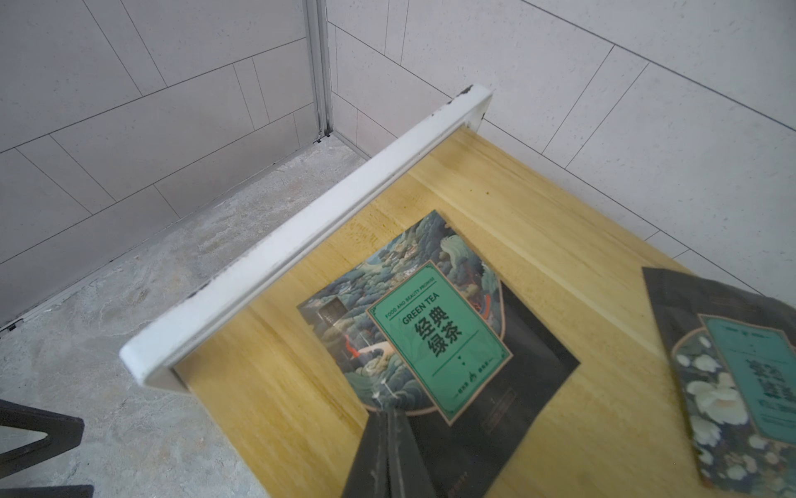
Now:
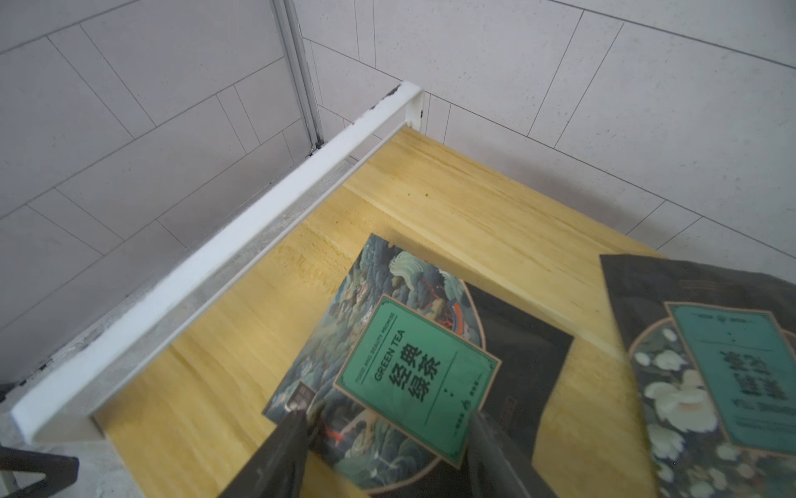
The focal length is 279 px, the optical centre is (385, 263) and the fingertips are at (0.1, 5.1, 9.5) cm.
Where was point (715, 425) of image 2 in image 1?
[746, 419]
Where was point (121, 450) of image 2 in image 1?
[206, 404]
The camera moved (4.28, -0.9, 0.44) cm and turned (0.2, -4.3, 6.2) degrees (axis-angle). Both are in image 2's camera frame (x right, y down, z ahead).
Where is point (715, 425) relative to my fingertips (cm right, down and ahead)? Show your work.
Match in image 1: (746, 419)
Lens distortion: small
Without the rotation = (746, 419) rotated by (-0.2, 4.3, -6.2) degrees = (826, 392)
Shift in x = 826 - 715 = 111 px
Pixels from centre = 826 - 385 = 441 px
Depth = (focal length * move right - pixels from centre * move ahead) / shift = (279 * 4.28 - 441 * 0.44) / 111 = (1194.12 - 194.04) / 111 = 1000.08 / 111 = 9.0 cm
Right of the camera ~ 10.7 cm
Down from the camera ~ 4.8 cm
Offset = (right, down, depth) - fingertips = (10.7, 4.8, 9.0) - (0.1, 5.1, 9.5) = (10.6, -0.3, -0.5) cm
If I closed now, would that point be between the fingertips? no
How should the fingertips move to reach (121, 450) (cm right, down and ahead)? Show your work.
Match in image 1: (206, 404)
Lens distortion: small
Without the rotation = (206, 404) rotated by (-0.2, 4.3, -6.2) degrees = (249, 416)
Shift in x = 249 - 121 = 128 px
Pixels from centre = 249 - 385 = -136 px
Depth = (focal length * move right - pixels from centre * move ahead) / shift = (279 * 4.28 - (-136) * 0.44) / 128 = (1194.12 - (-59.84)) / 128 = 1253.96 / 128 = 9.8 cm
Right of the camera ~ -9.3 cm
Down from the camera ~ 6.1 cm
Offset = (right, down, depth) - fingertips = (-9.3, 6.1, 9.8) - (0.1, 5.1, 9.5) = (-9.4, 1.0, 0.3) cm
If I closed now, would that point be between the fingertips? no
